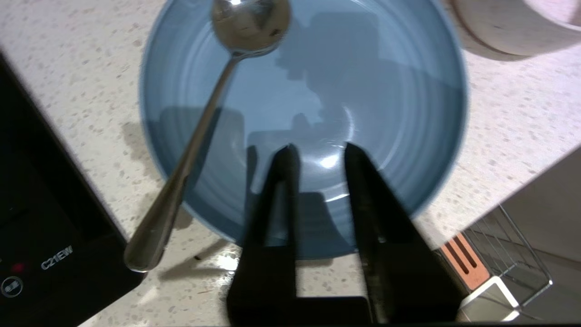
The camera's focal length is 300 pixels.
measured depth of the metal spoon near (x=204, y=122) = 17.7 centimetres.
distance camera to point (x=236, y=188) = 18.9 centimetres.
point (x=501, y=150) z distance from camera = 20.3 centimetres.
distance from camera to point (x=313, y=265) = 19.6 centimetres.
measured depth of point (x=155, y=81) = 17.8 centimetres.
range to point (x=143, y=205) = 19.6 centimetres.
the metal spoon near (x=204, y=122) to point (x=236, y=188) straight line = 4.6 centimetres.
